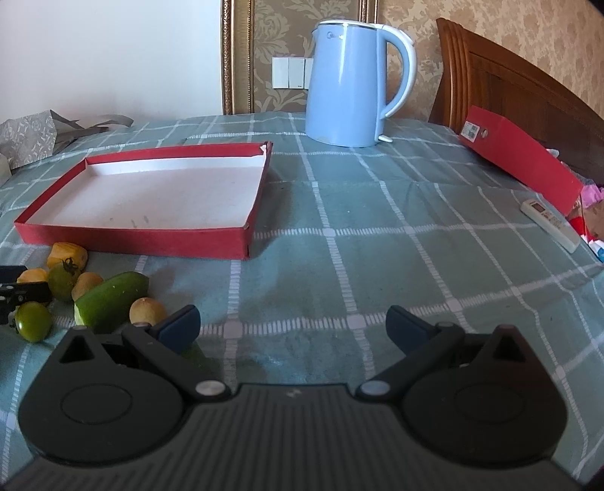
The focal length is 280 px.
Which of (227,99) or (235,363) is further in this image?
(227,99)

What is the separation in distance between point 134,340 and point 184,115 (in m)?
0.854

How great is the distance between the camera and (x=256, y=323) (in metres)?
0.192

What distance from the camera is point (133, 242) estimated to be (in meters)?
0.224

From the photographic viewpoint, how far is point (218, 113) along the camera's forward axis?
775mm

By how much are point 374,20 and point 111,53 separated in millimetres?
783

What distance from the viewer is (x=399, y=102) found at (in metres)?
0.416

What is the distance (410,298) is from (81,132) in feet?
2.762

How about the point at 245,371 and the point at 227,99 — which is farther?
the point at 227,99

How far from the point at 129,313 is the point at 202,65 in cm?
77.1

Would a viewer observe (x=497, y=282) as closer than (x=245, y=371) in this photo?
No

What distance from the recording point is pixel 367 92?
42.5cm

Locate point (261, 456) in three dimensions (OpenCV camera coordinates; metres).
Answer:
(-0.005, 0.037, 0.037)

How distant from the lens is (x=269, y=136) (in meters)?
0.492

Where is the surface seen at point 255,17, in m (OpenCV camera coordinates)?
(-0.098, -0.566, 0.548)

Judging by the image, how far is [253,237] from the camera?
0.268 m

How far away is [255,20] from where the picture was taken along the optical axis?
0.553m

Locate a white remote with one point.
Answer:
(549, 225)
